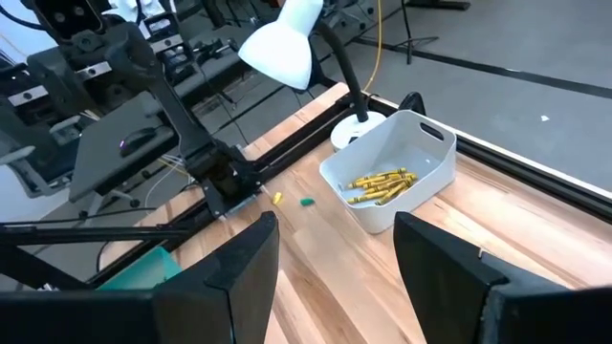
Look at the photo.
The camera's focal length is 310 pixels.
farther one between the spot at 54,176 and the spot at 516,225	The spot at 54,176.
estimated depth of the spot at 433,76	217 centimetres.
camera distance difference the spot at 309,227 vs the spot at 443,275	48 centimetres.
